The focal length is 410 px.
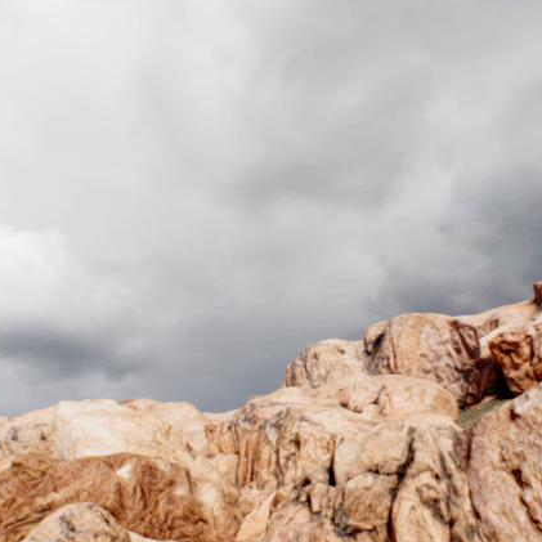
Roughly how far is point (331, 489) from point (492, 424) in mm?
7794

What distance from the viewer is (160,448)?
50378 mm

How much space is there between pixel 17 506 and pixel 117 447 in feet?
46.8

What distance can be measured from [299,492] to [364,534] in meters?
5.74

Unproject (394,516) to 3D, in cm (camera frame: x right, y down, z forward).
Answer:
(465, 929, 1405)

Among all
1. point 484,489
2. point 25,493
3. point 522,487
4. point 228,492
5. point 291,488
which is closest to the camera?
point 522,487

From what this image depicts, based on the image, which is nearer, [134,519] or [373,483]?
[373,483]

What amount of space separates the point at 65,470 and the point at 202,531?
1467 cm

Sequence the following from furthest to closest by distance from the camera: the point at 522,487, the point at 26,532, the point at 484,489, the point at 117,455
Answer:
the point at 117,455, the point at 26,532, the point at 484,489, the point at 522,487

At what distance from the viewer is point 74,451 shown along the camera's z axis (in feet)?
162

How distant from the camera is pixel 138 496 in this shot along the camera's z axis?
124ft

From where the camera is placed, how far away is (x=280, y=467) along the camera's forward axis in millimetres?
59259

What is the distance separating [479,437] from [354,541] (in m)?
6.69

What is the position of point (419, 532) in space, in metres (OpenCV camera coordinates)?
(5.24, 9.30, 13.08)

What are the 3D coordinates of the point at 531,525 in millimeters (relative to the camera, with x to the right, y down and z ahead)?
(9035, 8897, 12439)

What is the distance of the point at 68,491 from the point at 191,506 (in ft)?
38.5

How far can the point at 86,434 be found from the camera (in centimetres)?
4953

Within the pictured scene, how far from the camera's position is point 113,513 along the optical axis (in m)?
36.1

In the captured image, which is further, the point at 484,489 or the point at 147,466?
the point at 147,466

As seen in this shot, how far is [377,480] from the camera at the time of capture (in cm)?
1560

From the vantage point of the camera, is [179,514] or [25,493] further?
[179,514]

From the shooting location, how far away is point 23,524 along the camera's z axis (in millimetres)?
34067

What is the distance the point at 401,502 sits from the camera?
14174 mm
